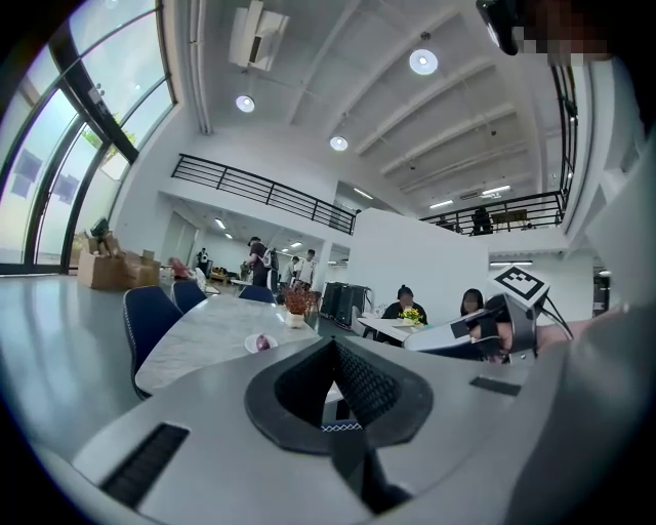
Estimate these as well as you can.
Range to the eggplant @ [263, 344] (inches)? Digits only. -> 18.9
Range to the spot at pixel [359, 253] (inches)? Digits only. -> 192.0
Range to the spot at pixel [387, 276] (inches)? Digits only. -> 144.0
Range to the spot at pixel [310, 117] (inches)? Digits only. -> 170.4
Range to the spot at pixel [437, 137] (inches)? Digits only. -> 156.2
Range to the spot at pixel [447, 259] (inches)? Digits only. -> 98.1
